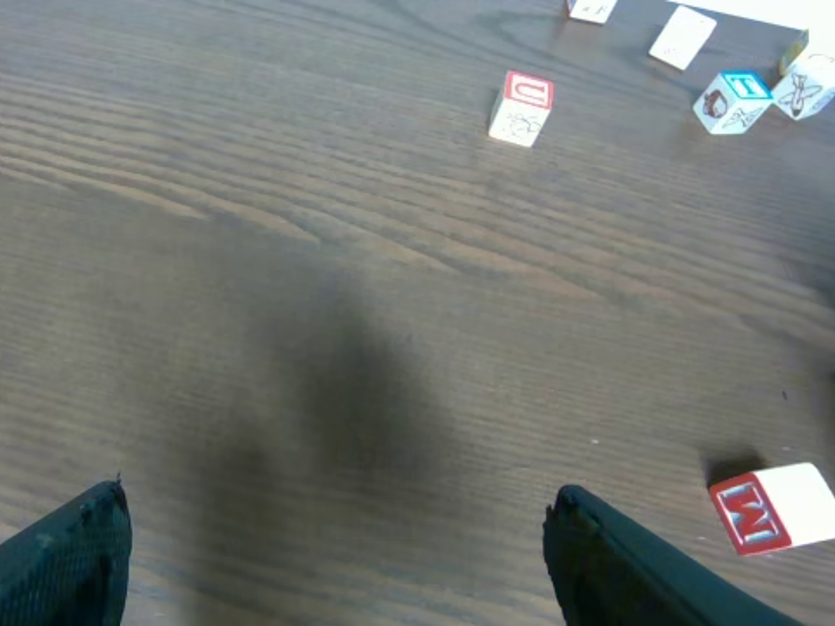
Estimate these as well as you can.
If the small cream wooden block at (x=522, y=106) and the white block at (x=736, y=98) were swept leftward together in the camera's view, which of the small cream wooden block at (x=522, y=106) or the white block at (x=736, y=98) would be at the back, liable to be bumped from behind?
The white block

From the viewpoint of someone facing the lens, which side is the white block at (x=736, y=98) on when compared to the small cream wooden block at (x=522, y=106), left or right?
Left

